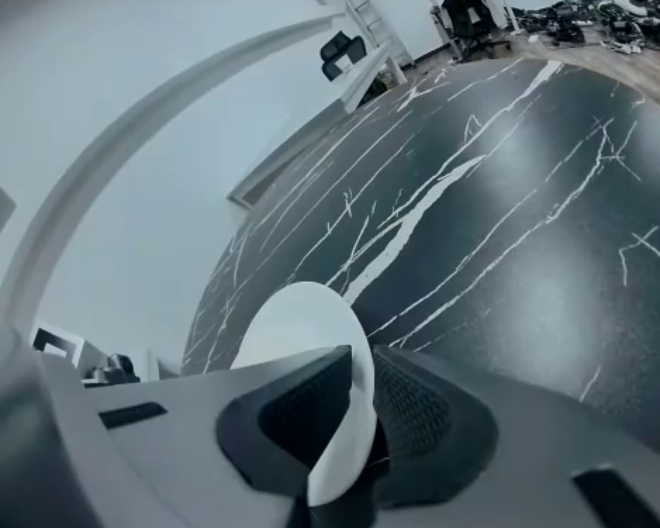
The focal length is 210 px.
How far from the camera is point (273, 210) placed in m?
0.435

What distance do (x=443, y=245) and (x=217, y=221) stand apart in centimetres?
131.8

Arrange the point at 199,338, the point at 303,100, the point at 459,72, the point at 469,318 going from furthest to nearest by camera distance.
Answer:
the point at 303,100, the point at 199,338, the point at 459,72, the point at 469,318

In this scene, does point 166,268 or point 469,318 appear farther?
point 166,268

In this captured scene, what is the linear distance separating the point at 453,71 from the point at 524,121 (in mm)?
235

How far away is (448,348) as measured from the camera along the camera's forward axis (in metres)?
0.096

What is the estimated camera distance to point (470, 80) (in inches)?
7.20

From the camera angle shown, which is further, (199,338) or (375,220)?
(199,338)

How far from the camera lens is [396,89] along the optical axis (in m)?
0.348

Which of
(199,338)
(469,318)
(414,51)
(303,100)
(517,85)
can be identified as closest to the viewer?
(469,318)

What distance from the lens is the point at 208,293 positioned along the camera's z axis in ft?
1.608

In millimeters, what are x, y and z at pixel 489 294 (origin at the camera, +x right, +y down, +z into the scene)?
(81, 18, 91)

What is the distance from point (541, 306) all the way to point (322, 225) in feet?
0.715

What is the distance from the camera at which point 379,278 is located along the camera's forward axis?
0.151 m

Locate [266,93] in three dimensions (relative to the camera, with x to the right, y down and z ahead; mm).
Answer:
(-559, -1341, 1387)

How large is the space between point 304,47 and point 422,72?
1724mm

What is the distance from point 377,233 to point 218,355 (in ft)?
0.912

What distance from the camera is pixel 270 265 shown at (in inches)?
11.84

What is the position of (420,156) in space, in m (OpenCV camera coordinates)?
(0.089, -0.107, 0.183)

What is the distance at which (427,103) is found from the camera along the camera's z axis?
0.229m

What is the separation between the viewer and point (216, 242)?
1.186 meters
